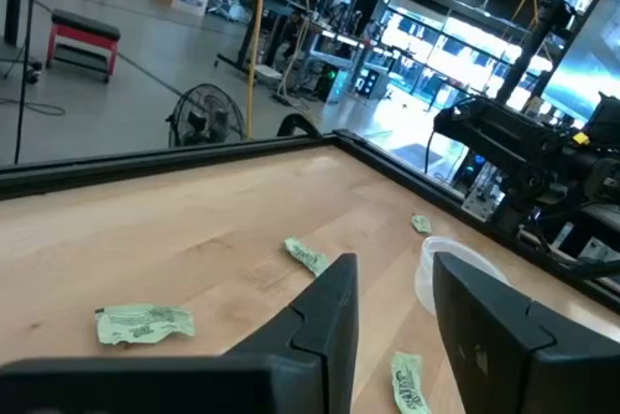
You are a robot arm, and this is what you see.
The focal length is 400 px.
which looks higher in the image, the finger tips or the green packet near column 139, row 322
The finger tips.
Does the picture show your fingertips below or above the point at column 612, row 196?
Below.
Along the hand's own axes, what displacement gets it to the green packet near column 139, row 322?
Left by 15.2 cm; down by 11.2 cm; forward by 11.9 cm.
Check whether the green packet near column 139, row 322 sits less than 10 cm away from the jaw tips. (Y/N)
N.
